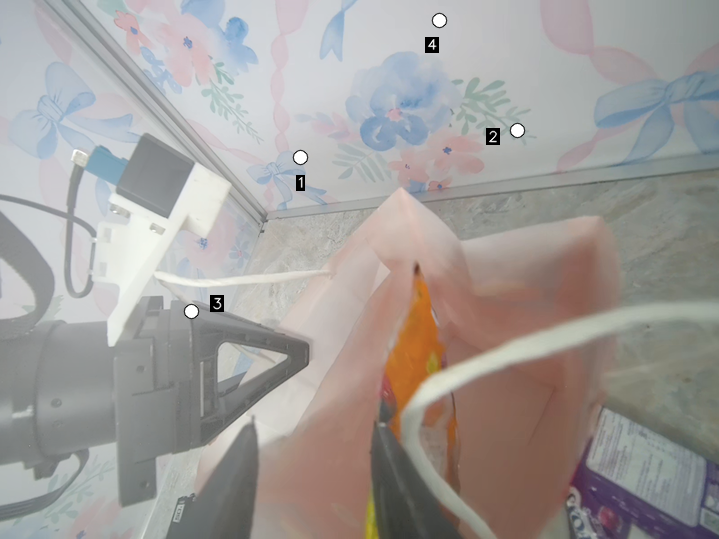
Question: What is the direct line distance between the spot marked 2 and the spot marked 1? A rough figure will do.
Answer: About 14 inches.

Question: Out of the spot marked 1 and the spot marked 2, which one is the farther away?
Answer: The spot marked 1.

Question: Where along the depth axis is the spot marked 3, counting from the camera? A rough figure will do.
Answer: About 6 inches.

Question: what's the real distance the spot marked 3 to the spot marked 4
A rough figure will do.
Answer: About 16 inches.

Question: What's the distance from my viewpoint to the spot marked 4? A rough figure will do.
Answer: About 14 inches.

